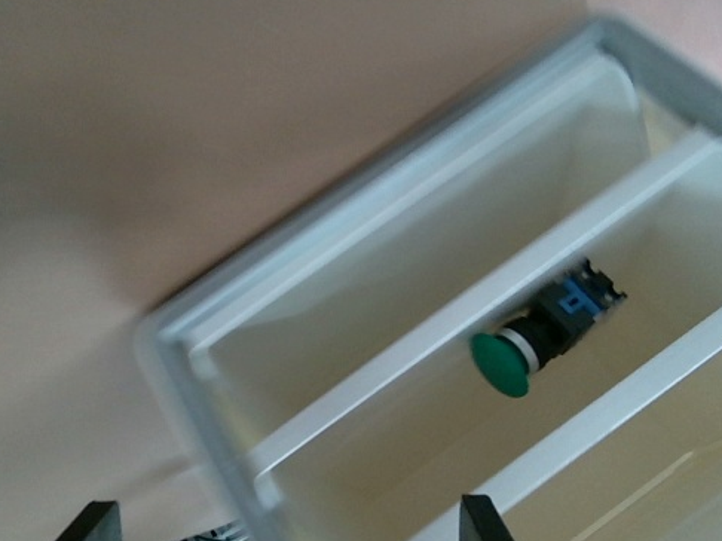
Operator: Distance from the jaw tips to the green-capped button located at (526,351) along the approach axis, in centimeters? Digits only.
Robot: 12.8
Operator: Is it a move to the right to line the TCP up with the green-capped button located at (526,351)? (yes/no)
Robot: yes
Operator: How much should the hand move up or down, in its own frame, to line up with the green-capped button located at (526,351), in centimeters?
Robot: up by 2.2
